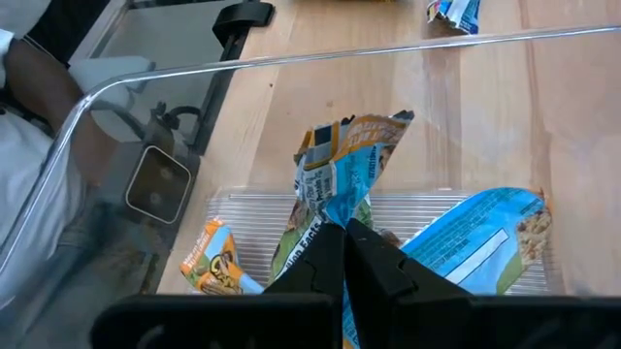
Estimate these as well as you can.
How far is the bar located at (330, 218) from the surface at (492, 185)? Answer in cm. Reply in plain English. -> About 12.8 cm.
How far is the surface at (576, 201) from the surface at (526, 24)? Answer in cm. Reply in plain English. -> About 13.6 cm.
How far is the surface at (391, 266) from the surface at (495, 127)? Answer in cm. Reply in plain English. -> About 16.9 cm.
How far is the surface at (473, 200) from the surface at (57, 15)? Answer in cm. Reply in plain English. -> About 236.0 cm.
